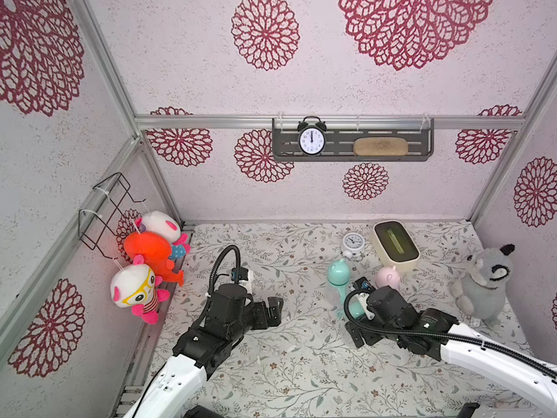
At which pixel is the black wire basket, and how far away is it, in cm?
(100, 223), 77.0 cm
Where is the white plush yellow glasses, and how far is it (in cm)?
(134, 286), 80.9 cm
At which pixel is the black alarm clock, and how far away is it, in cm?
(311, 130), 91.1 cm
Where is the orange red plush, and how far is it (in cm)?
(154, 250), 92.4 cm
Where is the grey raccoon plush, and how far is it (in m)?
(486, 285), 0.875 m
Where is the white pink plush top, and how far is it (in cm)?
(152, 220), 95.7 cm
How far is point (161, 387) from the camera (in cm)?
48.4
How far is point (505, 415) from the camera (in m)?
0.58
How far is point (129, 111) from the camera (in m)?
0.90
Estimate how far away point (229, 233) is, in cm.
121.2
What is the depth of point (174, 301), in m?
1.01
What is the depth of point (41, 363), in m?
0.65
